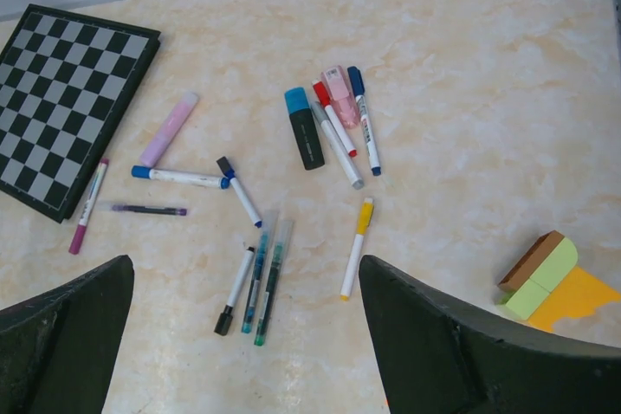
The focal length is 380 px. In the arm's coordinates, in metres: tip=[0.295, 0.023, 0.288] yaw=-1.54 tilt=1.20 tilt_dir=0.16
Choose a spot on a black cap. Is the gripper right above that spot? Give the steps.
Black cap: at (224, 319)
Going straight down, the gripper lands at: (331, 304)
Error right in the picture ≈ -0.118 m
Error up in the picture ≈ -0.014 m
Picture right, in the arm's axes = (cos(yaw), sin(yaw)) = (cos(-1.54), sin(-1.54)) = (0.031, -1.000)
Picture up, in the arm's axes = (-sin(yaw), cos(yaw)) = (1.000, 0.031)
Move = error right · picture right + error up · picture up = -0.118 · (0.031, -1.000) + (-0.014) · (1.000, 0.031) = (-0.018, 0.118) m
Goal = tip + move = (0.295, 0.023) + (-0.018, 0.118) = (0.277, 0.141) m
Length of the move = √((-0.018)² + 0.118²) = 0.119 m
Lined up (within 0.02 m)? 0.119 ≥ 0.02, so no
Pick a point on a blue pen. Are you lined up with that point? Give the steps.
Blue pen: at (354, 74)
Going straight down, the gripper lands at: (331, 304)
Error right in the picture ≈ 0.046 m
Error up in the picture ≈ 0.267 m
Picture right, in the arm's axes = (cos(yaw), sin(yaw)) = (cos(-1.54), sin(-1.54)) = (0.031, -1.000)
Picture up, in the arm's axes = (-sin(yaw), cos(yaw)) = (1.000, 0.031)
Move = error right · picture right + error up · picture up = 0.046 · (0.031, -1.000) + 0.267 · (1.000, 0.031) = (0.268, -0.038) m
Goal = tip + move = (0.295, 0.023) + (0.268, -0.038) = (0.563, -0.015) m
Length of the move = √(0.268² + (-0.038)²) = 0.271 m
Lined up (within 0.02 m)? 0.271 ≥ 0.02, so no
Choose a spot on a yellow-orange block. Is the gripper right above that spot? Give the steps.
Yellow-orange block: at (581, 293)
Going straight down, the gripper lands at: (331, 304)
Error right in the picture ≈ 0.212 m
Error up in the picture ≈ 0.002 m
Picture right, in the arm's axes = (cos(yaw), sin(yaw)) = (cos(-1.54), sin(-1.54)) = (0.031, -1.000)
Picture up, in the arm's axes = (-sin(yaw), cos(yaw)) = (1.000, 0.031)
Move = error right · picture right + error up · picture up = 0.212 · (0.031, -1.000) + 0.002 · (1.000, 0.031) = (0.009, -0.212) m
Goal = tip + move = (0.295, 0.023) + (0.009, -0.212) = (0.304, -0.189) m
Length of the move = √(0.009² + (-0.212)²) = 0.212 m
Lined up (within 0.02 m)? 0.212 ≥ 0.02, so no
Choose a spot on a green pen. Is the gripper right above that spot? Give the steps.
Green pen: at (285, 225)
Going straight down, the gripper lands at: (331, 304)
Error right in the picture ≈ -0.047 m
Error up in the picture ≈ 0.090 m
Picture right, in the arm's axes = (cos(yaw), sin(yaw)) = (cos(-1.54), sin(-1.54)) = (0.031, -1.000)
Picture up, in the arm's axes = (-sin(yaw), cos(yaw)) = (1.000, 0.031)
Move = error right · picture right + error up · picture up = -0.047 · (0.031, -1.000) + 0.090 · (1.000, 0.031) = (0.089, 0.050) m
Goal = tip + move = (0.295, 0.023) + (0.089, 0.050) = (0.384, 0.073) m
Length of the move = √(0.089² + 0.050²) = 0.102 m
Lined up (within 0.02 m)? 0.102 ≥ 0.02, so no
